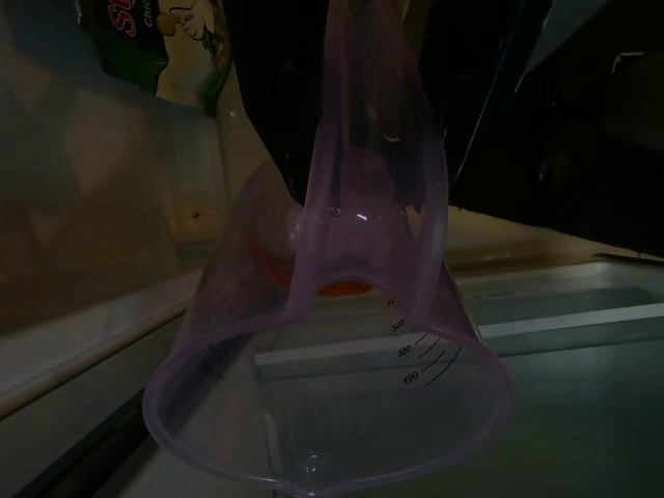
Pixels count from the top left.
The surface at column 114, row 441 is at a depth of 180 millimeters.
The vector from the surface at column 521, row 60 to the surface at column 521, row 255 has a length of 613 millimeters.
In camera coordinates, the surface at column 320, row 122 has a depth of 73 millimeters.
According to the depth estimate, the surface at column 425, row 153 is 76 millimeters from the camera.
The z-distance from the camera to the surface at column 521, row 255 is 621 millimeters.
